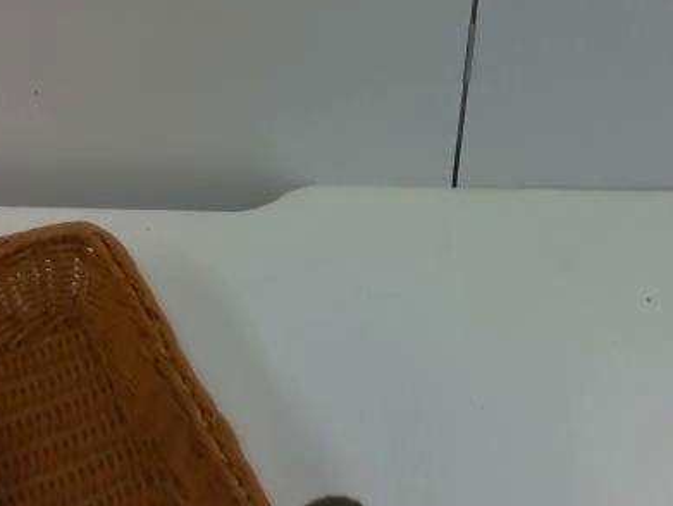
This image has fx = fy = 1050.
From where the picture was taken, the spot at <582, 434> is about 632 mm away.
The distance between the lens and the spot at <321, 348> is 680 mm.
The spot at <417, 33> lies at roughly 685 mm from the camera.
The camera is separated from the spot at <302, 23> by 684 mm.
